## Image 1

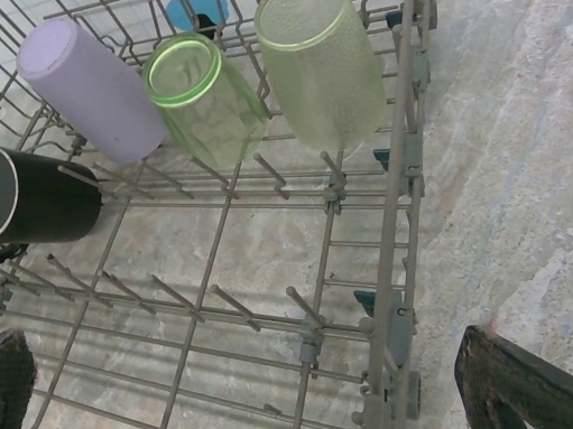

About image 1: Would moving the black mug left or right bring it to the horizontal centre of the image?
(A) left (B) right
(B) right
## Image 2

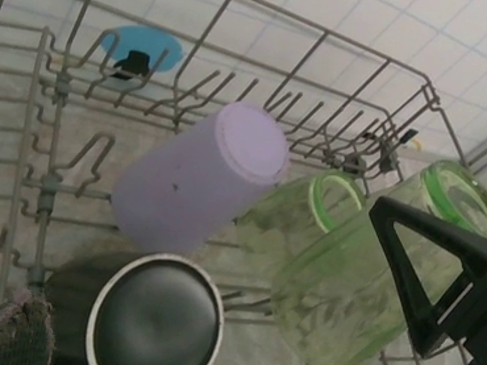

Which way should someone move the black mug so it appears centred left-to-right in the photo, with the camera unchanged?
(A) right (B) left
(A) right
